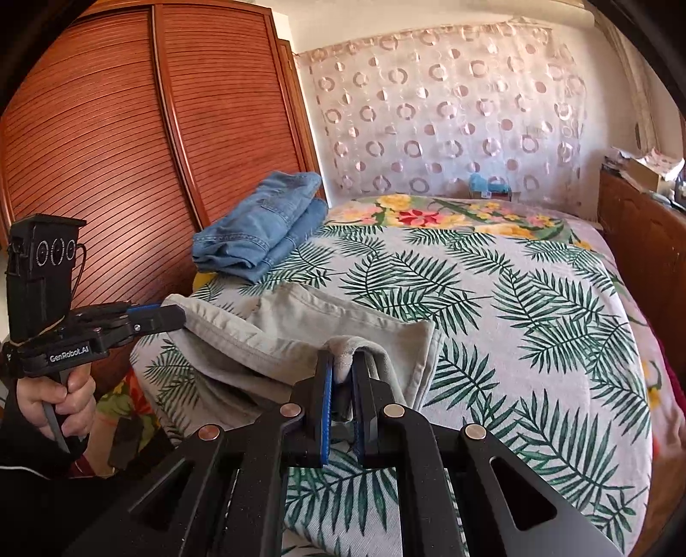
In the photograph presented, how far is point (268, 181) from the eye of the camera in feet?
1.863

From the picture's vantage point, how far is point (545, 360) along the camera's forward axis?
0.198 meters

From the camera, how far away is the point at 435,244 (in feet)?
1.359

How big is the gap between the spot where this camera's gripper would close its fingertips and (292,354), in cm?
3.2

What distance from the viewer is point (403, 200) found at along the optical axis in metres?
1.385

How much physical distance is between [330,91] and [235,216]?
6.523 feet

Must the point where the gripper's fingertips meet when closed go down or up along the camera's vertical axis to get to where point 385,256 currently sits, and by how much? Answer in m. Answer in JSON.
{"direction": "up", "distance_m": 0.099}

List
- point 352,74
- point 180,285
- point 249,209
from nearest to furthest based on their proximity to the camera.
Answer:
point 249,209
point 180,285
point 352,74

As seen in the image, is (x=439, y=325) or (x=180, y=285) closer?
(x=439, y=325)

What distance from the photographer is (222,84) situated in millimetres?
759

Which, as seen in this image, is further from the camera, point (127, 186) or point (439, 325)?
point (127, 186)

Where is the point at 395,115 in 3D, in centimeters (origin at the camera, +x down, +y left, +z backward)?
(-137.5, -41.3, -168.1)

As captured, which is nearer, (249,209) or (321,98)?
(249,209)

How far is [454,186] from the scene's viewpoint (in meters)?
1.815

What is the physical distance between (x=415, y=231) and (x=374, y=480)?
1.359ft

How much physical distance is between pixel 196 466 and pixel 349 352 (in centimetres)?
8.0

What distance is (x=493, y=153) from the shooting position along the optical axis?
1521 millimetres

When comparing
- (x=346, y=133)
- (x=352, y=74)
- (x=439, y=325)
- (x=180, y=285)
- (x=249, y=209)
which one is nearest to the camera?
(x=439, y=325)

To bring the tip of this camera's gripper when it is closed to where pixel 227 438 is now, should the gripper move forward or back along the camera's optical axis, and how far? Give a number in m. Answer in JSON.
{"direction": "back", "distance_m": 0.059}

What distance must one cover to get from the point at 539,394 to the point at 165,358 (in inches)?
17.87

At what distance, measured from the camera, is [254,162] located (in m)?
1.022

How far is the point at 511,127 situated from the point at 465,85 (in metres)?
0.436

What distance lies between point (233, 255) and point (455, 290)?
0.343 metres

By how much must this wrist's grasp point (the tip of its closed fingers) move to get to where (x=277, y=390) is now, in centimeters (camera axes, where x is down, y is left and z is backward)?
(2.0, 3.9, -2.3)

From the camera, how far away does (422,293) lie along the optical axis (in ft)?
1.066

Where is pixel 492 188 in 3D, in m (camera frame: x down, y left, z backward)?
(-0.766, -1.077, -1.590)

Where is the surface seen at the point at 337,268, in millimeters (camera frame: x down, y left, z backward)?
(-44, 5, -421)
